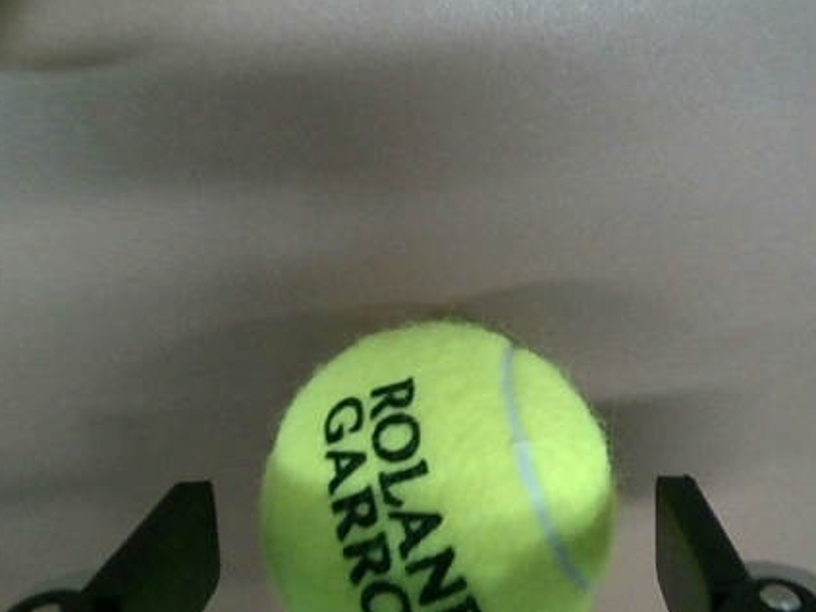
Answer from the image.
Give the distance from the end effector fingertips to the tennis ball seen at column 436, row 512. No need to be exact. 5 cm
